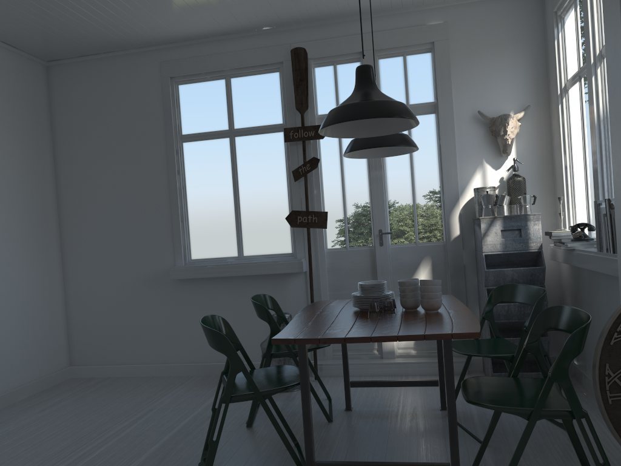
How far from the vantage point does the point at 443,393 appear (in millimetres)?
4292

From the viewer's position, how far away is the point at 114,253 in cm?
614

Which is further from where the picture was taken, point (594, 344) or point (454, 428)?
point (594, 344)

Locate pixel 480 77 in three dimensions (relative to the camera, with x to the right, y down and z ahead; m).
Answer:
(1.68, -1.63, 5.30)

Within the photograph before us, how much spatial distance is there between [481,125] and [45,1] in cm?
417

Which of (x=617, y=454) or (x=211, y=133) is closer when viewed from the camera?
(x=617, y=454)

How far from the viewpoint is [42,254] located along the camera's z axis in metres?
5.95

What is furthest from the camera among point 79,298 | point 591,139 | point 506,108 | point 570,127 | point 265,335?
point 79,298

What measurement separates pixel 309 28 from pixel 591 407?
4377 mm

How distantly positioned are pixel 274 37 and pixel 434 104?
6.01 feet

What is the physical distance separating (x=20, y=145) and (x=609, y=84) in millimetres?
5491

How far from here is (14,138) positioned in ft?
18.5

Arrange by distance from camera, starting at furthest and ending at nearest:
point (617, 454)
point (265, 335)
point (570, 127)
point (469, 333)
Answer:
point (265, 335)
point (570, 127)
point (617, 454)
point (469, 333)

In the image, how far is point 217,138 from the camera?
592cm

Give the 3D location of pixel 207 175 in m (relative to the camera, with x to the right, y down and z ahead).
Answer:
(-1.14, -0.75, 5.95)

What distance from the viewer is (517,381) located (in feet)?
9.95

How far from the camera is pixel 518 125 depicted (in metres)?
5.13

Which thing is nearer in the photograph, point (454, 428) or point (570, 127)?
point (454, 428)

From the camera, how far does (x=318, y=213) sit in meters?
5.47

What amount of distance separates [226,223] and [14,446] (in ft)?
9.39

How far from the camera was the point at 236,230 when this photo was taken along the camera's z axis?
19.4 feet

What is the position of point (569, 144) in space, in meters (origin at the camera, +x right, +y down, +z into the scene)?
(2.31, -0.88, 4.80)

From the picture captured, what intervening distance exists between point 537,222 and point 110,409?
4171mm
